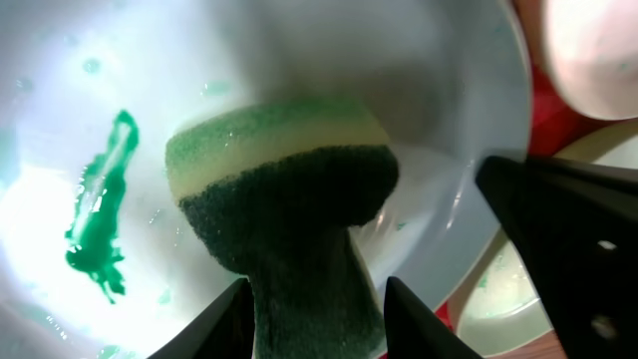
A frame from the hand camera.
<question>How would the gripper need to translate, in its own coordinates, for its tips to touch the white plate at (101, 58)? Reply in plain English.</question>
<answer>Should be 4.7 cm to the left, 6.5 cm up and 0.4 cm forward.</answer>
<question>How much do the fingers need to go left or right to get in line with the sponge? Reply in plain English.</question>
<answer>I'd say 0.7 cm to the left.</answer>
